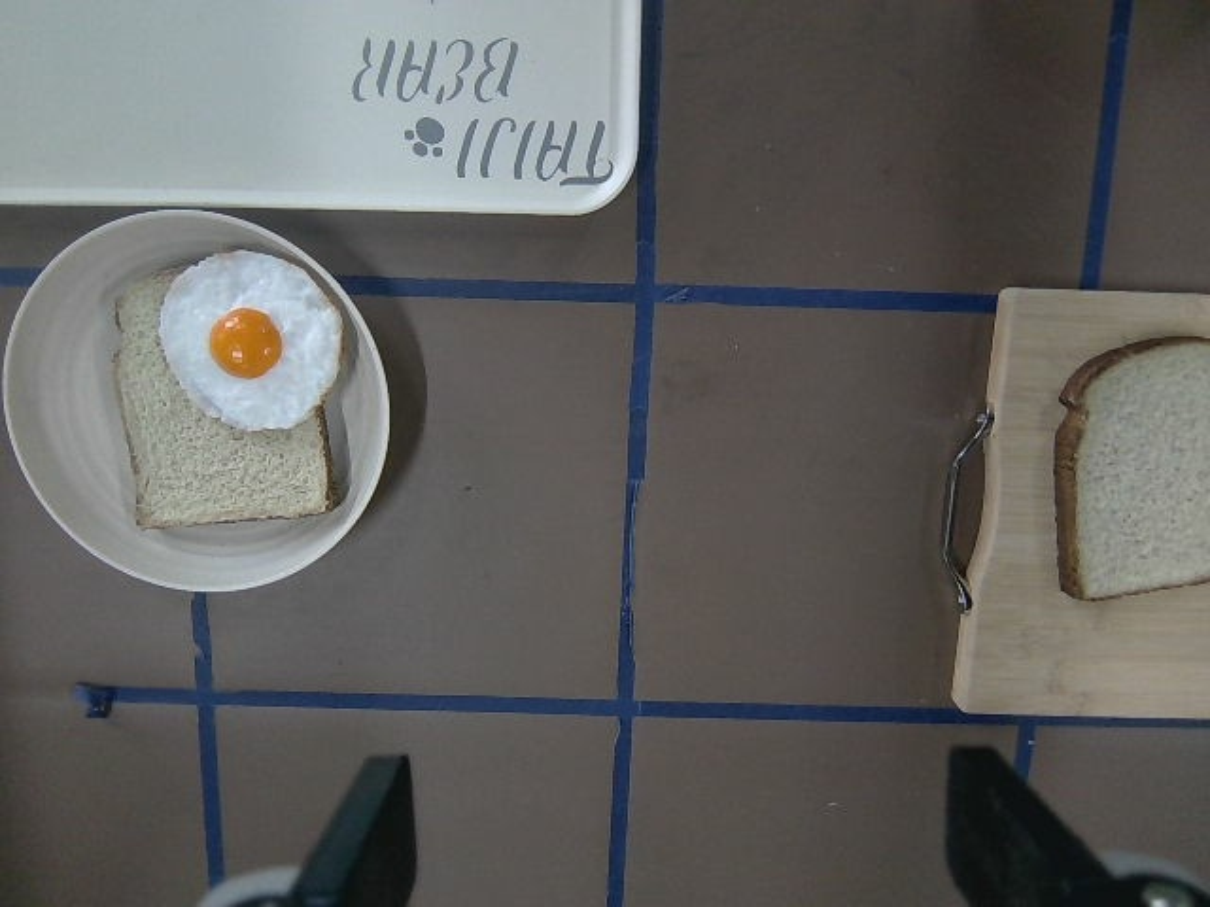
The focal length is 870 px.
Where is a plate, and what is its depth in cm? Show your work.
Location: (61, 388)
Edges: (196, 212), (196, 590)
Apparent size = 590 - 212 = 378 px
Real size: about 19.8 cm
Distance = focal length * real size / apparent size = 870 * 19.8 / 378 = 45.6 cm
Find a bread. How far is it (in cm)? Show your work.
Location: (1131, 439)
Edges: (1131, 344), (1131, 592)
Apparent size = 592 - 344 = 248 px
Real size: about 13.3 cm
Distance = focal length * real size / apparent size = 870 * 13.3 / 248 = 46.7 cm
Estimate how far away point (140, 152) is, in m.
0.449
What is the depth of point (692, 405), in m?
0.478
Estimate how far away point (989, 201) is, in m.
0.458
